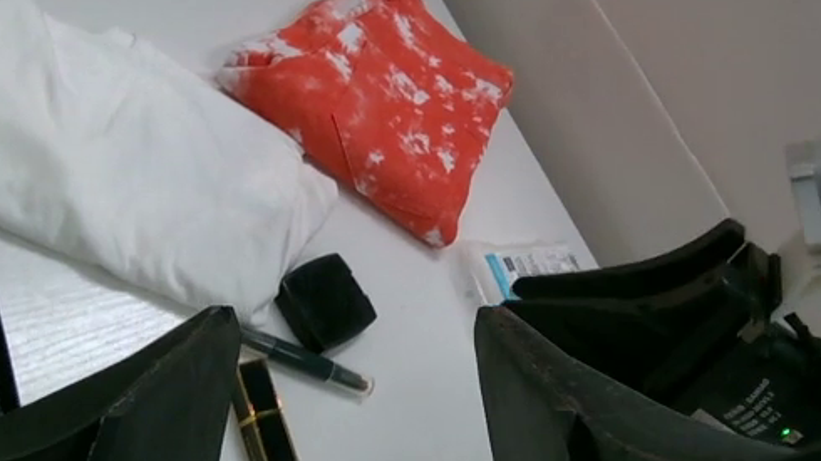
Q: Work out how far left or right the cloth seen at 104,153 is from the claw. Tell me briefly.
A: Relative to the jaws, the side-to-side position of the cloth seen at 104,153 is 0.180m left.
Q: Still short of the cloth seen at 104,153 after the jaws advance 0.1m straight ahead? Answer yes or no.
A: yes
